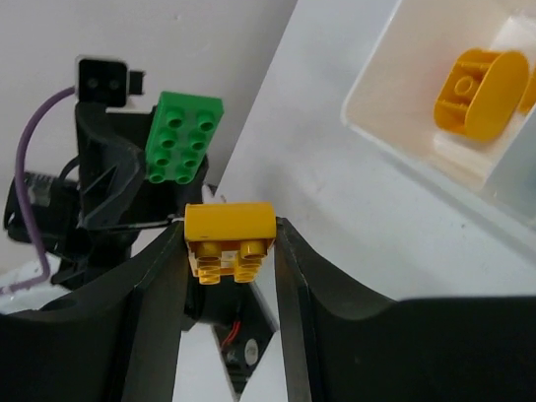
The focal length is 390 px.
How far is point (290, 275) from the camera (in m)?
0.092
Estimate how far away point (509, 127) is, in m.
0.271
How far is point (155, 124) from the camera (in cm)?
20.4
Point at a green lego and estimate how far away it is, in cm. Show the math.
Position in the image: (186, 119)
Edges: (151, 130), (206, 147)
Apparent size = √((206 − 151)² + (147 − 130)²) = 58 px
Physical size ≈ 3.2 cm
Depth = focal length × physical size / apparent size = 390 × 3.2 / 58 = 21.5 cm
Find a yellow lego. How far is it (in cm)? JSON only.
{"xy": [230, 237], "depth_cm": 12.9}
